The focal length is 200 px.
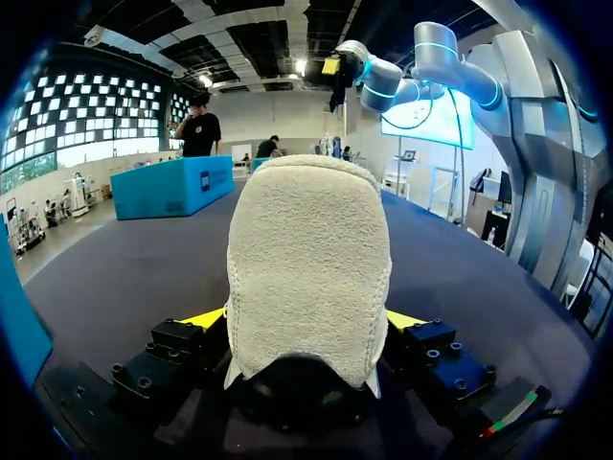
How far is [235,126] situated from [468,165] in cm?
690.1

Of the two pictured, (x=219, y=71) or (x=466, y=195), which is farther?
(x=219, y=71)

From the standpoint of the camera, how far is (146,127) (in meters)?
4.28

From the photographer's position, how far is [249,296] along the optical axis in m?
0.06

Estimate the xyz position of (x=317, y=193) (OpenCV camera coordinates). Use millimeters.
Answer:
(4, -13, 62)

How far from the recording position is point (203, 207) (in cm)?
50.0

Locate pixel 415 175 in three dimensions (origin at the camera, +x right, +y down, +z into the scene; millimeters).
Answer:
(2046, -1092, 3241)

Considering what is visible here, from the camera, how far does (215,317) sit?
0.280 ft

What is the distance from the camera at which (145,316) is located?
0.434ft

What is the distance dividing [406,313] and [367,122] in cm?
574.3

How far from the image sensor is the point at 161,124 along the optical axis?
15.406ft

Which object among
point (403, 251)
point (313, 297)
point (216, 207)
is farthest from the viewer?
point (216, 207)

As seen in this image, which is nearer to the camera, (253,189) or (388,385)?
(253,189)

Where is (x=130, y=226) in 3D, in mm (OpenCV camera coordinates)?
(-431, -20, 365)

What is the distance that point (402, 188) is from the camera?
3.46m

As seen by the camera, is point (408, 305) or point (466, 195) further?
point (466, 195)

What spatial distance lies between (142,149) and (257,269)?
7.24 metres

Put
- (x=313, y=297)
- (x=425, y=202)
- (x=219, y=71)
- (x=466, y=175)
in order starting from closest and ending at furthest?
1. (x=313, y=297)
2. (x=466, y=175)
3. (x=425, y=202)
4. (x=219, y=71)

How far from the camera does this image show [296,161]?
0.214 ft

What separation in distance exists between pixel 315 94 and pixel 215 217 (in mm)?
7274

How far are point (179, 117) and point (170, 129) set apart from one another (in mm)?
566

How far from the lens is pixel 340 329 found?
58 mm

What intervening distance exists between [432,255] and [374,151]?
5055 millimetres
